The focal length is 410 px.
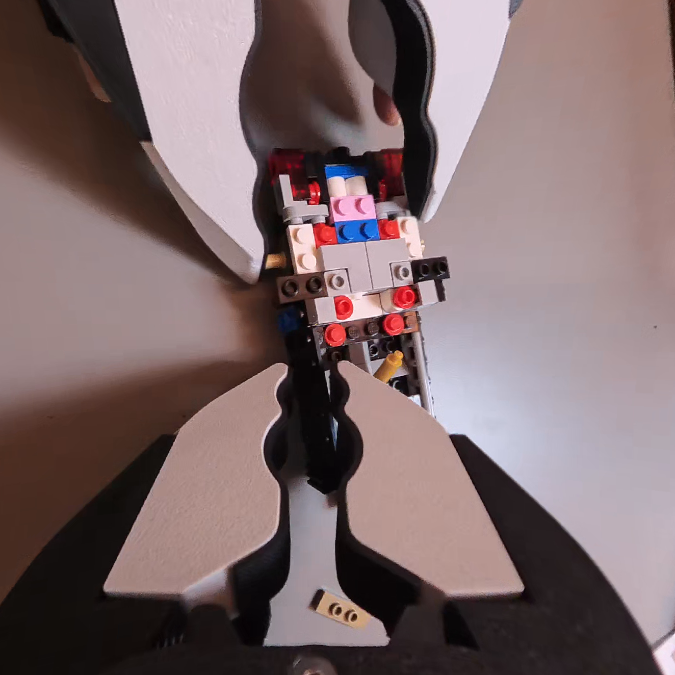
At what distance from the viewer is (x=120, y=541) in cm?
6.4

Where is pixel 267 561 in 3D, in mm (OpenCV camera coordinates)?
(-12, 39, 65)

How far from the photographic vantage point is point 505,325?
7.83 inches

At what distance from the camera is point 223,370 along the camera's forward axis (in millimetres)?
142

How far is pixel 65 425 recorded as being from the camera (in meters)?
0.120

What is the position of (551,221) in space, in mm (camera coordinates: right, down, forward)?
(101, -53, 215)

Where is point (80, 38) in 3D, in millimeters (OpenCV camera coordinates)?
(-48, -54, 83)

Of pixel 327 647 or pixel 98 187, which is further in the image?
pixel 98 187

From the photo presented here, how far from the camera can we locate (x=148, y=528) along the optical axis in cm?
6.7

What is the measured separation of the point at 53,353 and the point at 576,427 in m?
0.234

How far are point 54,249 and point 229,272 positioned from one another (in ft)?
0.172

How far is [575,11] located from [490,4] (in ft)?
0.524

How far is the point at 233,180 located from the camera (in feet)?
0.361

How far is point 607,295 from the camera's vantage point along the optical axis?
9.05 inches

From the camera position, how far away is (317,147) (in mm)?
164

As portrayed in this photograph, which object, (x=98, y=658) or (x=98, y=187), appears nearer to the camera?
(x=98, y=658)

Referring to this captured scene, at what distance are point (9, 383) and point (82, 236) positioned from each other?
4.9cm

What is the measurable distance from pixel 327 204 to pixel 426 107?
40 mm

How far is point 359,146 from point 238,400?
116 mm

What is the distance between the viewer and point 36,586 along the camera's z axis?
56mm
